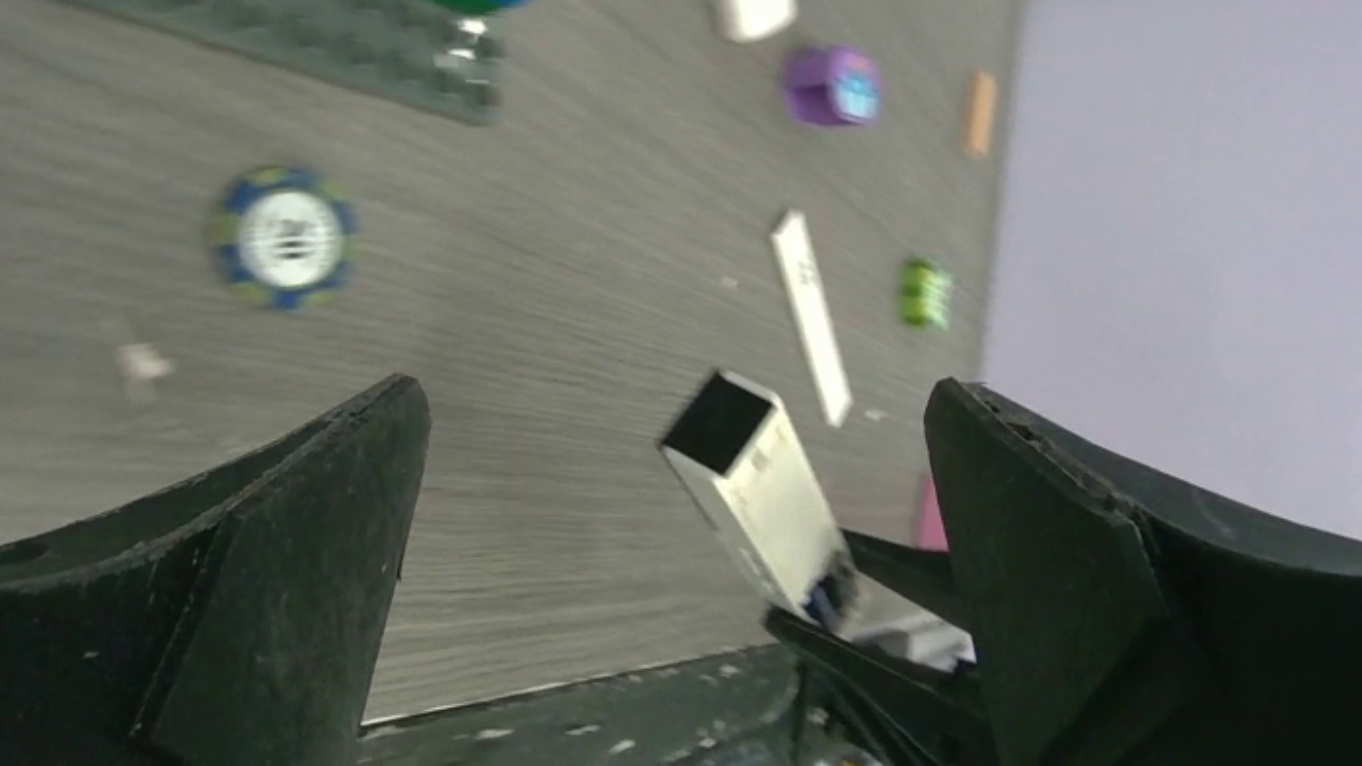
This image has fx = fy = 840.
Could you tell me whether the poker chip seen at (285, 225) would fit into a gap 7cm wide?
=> Yes.
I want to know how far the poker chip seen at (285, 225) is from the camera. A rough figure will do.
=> The z-distance from the camera to the poker chip seen at (285, 225) is 0.23m.
